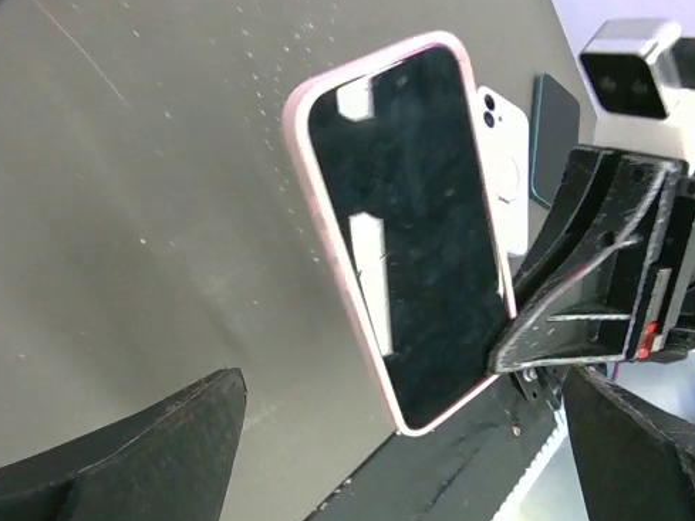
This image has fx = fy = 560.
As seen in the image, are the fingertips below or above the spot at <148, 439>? above
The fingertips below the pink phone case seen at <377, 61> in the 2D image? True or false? true
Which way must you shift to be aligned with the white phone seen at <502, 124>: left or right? right
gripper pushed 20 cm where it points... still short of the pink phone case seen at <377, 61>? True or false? false
